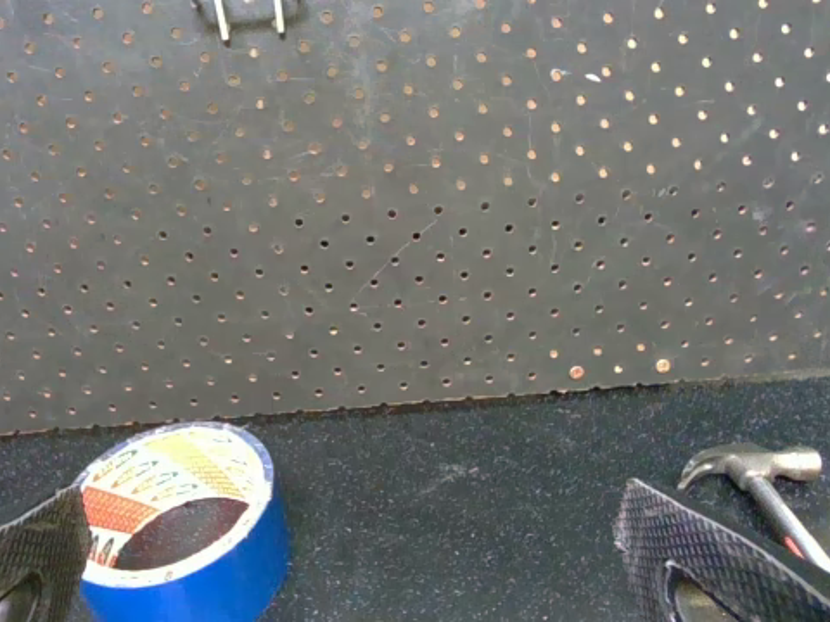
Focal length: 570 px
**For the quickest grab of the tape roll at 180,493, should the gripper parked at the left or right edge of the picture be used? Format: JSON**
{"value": "left"}

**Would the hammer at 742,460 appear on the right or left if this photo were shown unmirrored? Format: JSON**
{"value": "right"}

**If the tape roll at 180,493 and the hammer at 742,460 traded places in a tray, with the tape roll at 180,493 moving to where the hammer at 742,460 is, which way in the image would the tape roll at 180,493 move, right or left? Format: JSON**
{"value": "right"}

